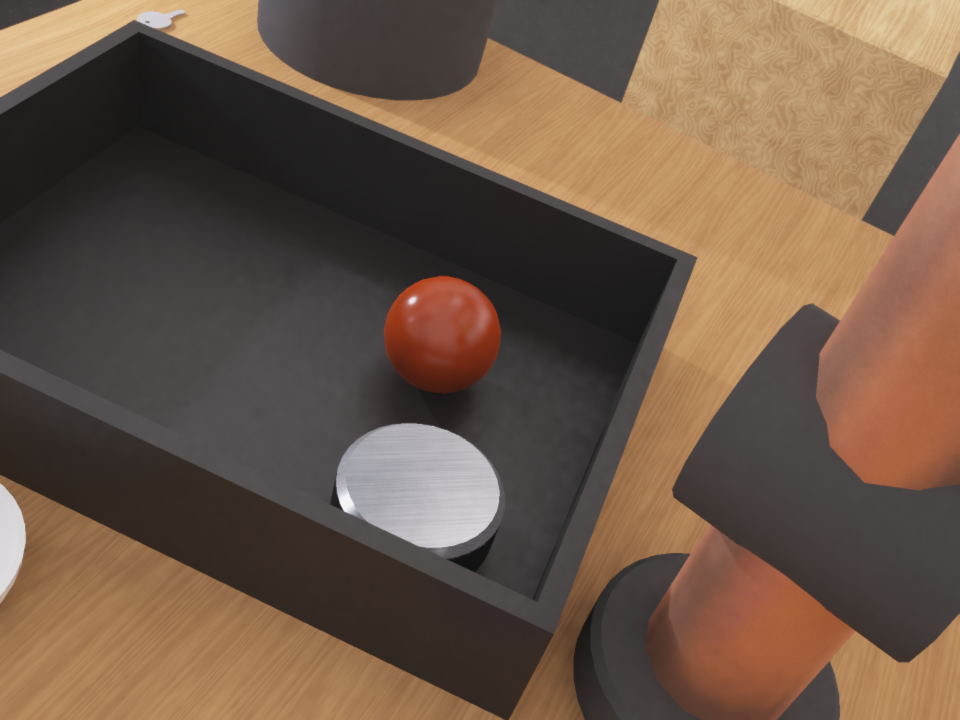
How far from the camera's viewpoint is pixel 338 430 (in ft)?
1.867

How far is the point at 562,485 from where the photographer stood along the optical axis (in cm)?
57.9

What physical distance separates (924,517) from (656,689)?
0.167 meters

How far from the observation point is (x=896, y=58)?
131.3 centimetres

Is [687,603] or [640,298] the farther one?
[640,298]

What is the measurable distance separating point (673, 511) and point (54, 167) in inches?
17.09

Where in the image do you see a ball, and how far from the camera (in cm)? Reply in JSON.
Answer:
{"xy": [442, 335], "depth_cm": 56.1}

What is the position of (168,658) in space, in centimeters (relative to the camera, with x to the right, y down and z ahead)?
(-13.7, 13.1, 45.6)

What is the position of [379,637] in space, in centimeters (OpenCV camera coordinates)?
(-4.5, 12.5, 46.9)

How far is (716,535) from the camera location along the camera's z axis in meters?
0.421

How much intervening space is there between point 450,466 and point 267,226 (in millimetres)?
245

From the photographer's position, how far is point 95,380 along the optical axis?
554 millimetres

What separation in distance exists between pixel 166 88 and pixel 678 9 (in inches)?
35.91

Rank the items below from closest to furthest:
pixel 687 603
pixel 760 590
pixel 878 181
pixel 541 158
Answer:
pixel 760 590, pixel 687 603, pixel 541 158, pixel 878 181

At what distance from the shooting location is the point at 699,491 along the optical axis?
38.4cm

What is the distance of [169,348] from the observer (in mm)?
583

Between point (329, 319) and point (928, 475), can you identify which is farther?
point (329, 319)

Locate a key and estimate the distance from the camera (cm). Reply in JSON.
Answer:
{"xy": [159, 19], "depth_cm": 83.6}

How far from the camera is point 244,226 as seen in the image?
26.57 inches
